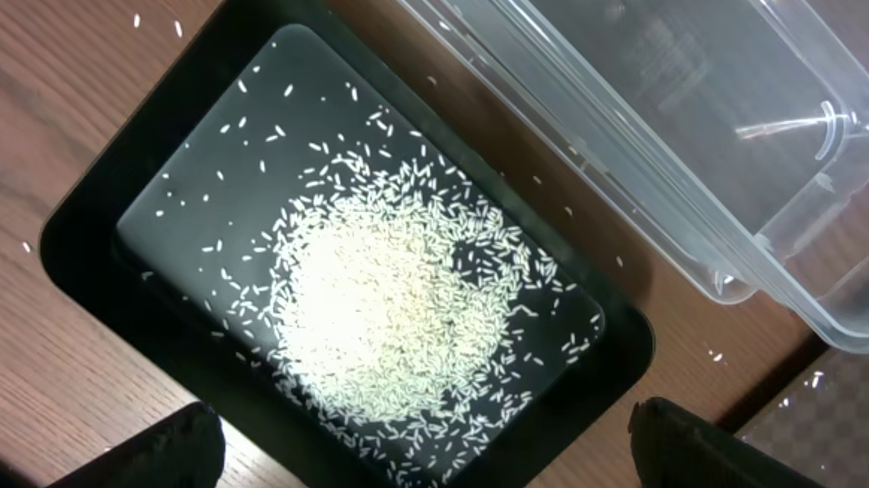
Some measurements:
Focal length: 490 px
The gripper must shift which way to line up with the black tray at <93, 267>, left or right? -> Left.
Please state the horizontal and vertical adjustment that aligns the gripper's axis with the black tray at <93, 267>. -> 0.177 metres left; 0.048 metres down.
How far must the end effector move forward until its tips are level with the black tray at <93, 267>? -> ~0.158 metres.
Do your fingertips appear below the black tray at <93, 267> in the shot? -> Yes.
